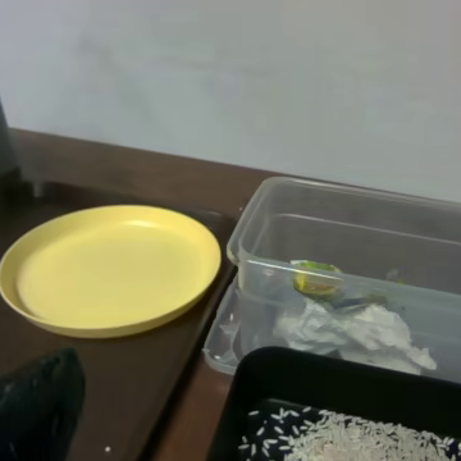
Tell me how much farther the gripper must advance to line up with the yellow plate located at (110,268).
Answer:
Something like 26.0 cm.
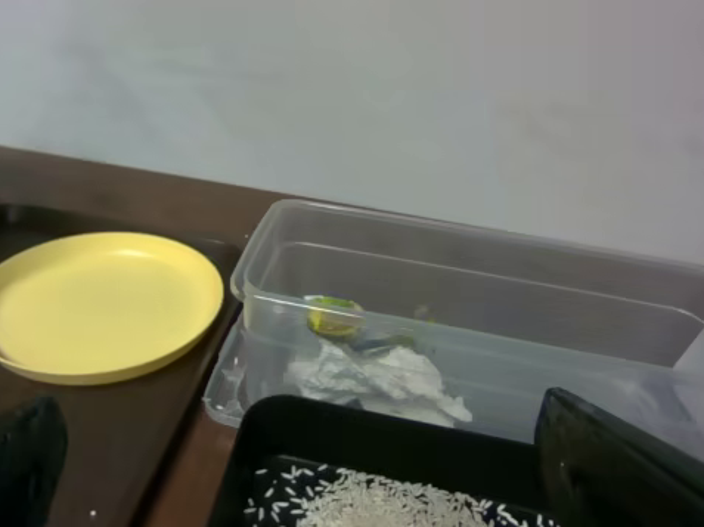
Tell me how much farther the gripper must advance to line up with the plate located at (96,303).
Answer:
Something like 26.2 cm.
